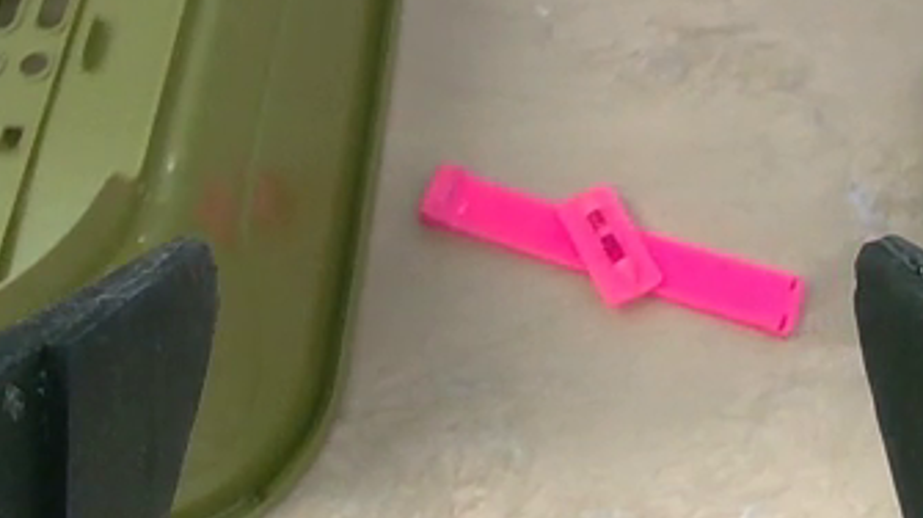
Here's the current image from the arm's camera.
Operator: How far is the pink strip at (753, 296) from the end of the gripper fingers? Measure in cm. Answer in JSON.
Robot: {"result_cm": 29.1}
